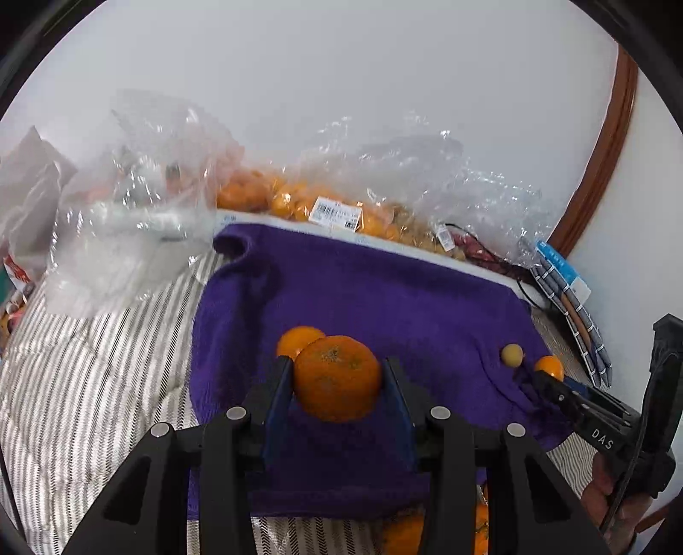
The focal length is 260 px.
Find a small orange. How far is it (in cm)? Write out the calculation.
Location: (298, 339)
Edge pixels: (277, 355), (314, 328)
Apparent span = √((314 - 277)² + (355 - 328)²) = 46 px
Actual span ≈ 2.9 cm
Distance = focal length × actual span / apparent span = 260 × 2.9 / 46 = 16.4 cm
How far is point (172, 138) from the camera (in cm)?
13.6
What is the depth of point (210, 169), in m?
0.209
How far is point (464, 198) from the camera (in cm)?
36.3
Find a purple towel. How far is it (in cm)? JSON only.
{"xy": [384, 299], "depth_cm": 24.9}
